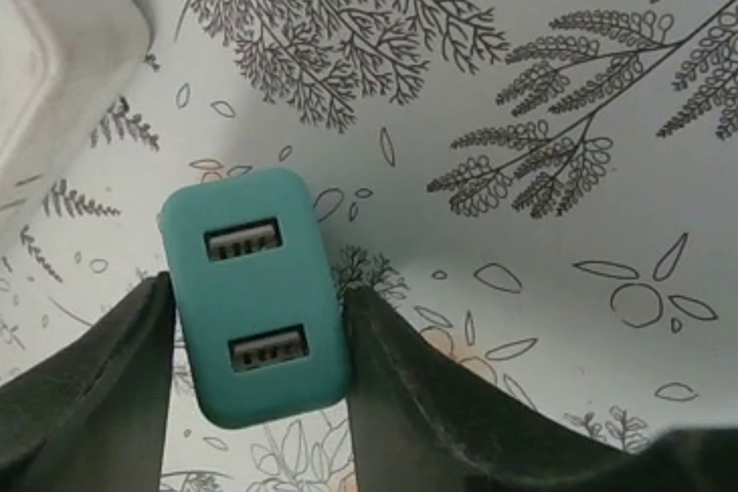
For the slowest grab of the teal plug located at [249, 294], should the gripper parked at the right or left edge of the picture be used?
Right.
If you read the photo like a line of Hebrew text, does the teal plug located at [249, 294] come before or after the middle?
After.
